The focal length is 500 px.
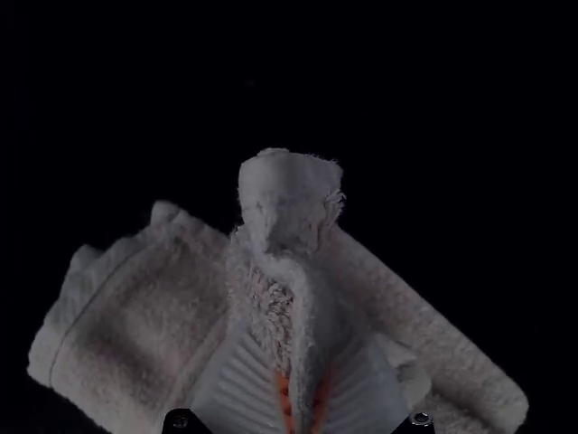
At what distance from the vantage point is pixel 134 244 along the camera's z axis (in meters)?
0.211

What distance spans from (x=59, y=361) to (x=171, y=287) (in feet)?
0.202

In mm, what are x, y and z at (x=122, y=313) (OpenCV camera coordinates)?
(-73, 37, 196)

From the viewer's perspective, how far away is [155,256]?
210 mm

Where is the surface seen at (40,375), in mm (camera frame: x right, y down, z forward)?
(-113, 66, 184)

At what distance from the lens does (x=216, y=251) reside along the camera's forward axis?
0.217 metres

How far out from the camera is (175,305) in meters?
0.202

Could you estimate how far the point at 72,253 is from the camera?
23.1cm

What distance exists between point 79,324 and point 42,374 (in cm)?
3.2

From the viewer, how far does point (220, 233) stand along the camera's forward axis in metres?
0.219

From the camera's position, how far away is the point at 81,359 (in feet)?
0.603

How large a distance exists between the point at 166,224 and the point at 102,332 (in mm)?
57

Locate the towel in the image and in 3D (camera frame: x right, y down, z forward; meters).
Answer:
[145,316], at (-0.063, 0.038, 0.198)

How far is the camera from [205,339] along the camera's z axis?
199mm
